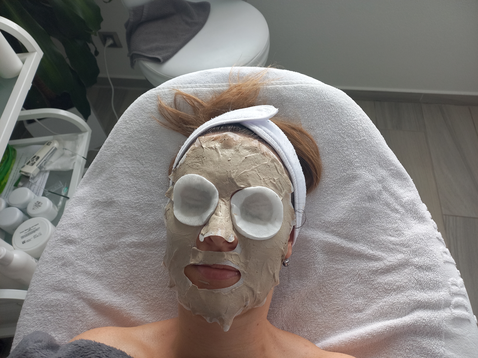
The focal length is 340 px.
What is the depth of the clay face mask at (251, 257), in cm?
37.2
